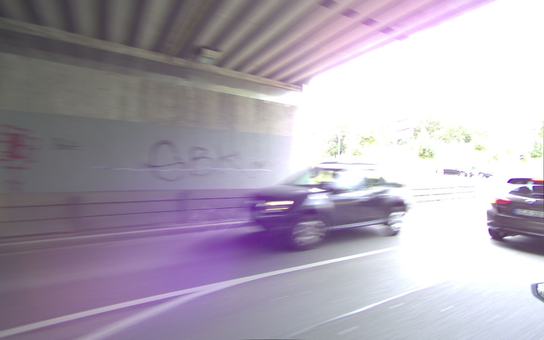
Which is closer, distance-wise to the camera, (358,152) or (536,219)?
(536,219)

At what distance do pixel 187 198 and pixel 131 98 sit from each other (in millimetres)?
3701

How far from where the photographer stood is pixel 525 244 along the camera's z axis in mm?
5795

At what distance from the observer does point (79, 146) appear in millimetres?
7524

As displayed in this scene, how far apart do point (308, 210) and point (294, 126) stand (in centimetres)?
656

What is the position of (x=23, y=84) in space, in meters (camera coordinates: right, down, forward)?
(-6.20, -2.08, 6.88)

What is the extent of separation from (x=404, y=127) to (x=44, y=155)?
49.0 feet

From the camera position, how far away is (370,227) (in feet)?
23.2

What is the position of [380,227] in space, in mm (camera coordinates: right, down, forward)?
(2753, 1366, 7196)

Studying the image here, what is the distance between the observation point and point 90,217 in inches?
224

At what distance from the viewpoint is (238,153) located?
10.0 meters

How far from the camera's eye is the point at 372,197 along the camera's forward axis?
6.05m

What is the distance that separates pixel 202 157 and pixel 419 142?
176ft

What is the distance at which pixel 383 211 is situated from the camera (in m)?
6.52

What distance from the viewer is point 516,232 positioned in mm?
5588

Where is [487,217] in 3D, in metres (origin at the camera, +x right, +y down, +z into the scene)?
(4.60, 0.94, 6.02)

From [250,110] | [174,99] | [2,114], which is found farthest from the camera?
[250,110]

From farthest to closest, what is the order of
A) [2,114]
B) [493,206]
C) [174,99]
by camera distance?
[174,99], [2,114], [493,206]

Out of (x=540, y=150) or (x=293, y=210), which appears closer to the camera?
(x=293, y=210)

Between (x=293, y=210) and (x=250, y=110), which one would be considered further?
(x=250, y=110)

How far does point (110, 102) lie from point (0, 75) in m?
2.32

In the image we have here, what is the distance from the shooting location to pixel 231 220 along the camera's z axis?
7.16 m

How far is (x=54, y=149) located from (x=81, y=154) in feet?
1.92
